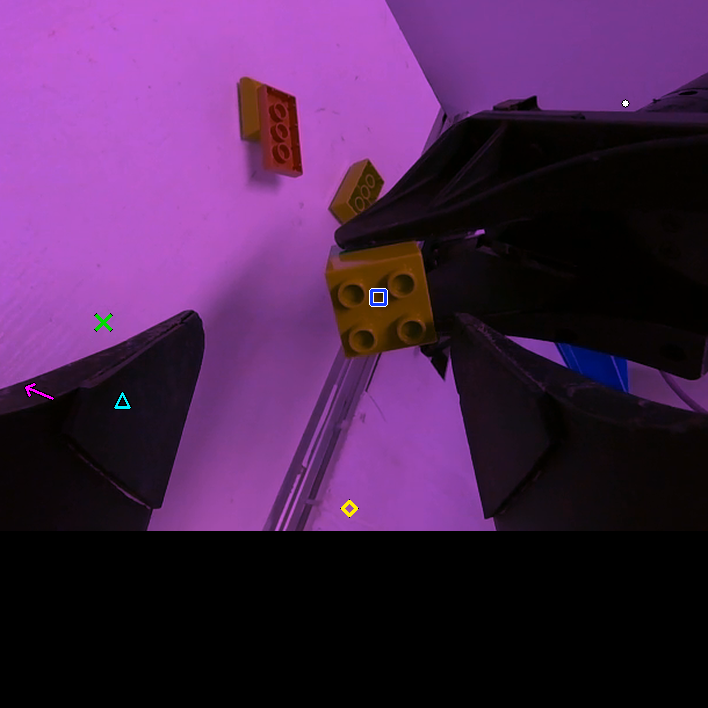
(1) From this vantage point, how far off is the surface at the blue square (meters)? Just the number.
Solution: 0.148
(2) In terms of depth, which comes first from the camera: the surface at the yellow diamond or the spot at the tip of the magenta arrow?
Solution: spot at the tip of the magenta arrow
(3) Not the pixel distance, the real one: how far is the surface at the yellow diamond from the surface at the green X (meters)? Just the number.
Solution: 0.253
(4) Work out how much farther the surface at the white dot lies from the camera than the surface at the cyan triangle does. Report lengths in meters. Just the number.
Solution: 0.533
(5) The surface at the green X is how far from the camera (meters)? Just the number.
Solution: 0.249
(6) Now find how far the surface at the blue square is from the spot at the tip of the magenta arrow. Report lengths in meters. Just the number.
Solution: 0.097
